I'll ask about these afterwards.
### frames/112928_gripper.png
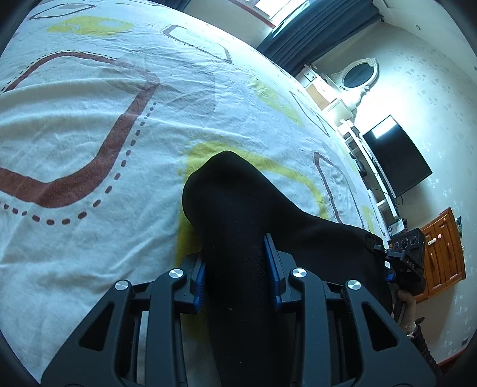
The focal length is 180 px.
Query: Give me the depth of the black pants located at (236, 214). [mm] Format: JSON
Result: {"estimate_mm": 102}
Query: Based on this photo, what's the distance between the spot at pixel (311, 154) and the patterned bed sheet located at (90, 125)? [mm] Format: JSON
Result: {"estimate_mm": 392}
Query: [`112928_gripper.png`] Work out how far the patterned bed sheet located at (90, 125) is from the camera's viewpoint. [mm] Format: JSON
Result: {"estimate_mm": 105}
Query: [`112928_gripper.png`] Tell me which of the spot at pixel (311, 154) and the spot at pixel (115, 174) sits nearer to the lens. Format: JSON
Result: {"estimate": "spot at pixel (115, 174)"}
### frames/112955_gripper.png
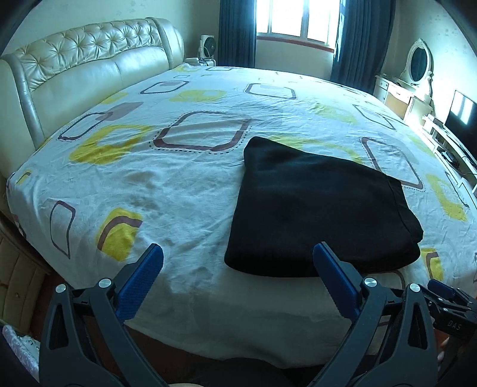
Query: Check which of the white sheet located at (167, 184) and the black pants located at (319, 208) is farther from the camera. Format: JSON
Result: {"estimate": "white sheet"}
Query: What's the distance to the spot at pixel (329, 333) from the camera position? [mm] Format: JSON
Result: {"estimate_mm": 143}
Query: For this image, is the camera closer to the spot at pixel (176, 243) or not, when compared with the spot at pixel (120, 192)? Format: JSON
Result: {"estimate": true}
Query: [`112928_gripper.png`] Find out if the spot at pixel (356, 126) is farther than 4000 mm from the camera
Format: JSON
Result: {"estimate": false}
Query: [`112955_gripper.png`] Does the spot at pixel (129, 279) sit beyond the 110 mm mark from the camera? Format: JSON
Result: {"estimate": false}
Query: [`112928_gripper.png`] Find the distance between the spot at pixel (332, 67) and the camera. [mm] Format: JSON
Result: {"estimate_mm": 2188}
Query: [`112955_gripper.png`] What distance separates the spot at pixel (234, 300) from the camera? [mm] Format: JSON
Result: {"estimate_mm": 172}
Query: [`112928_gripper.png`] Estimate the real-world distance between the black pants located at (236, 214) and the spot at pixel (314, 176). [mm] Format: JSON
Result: {"estimate_mm": 267}
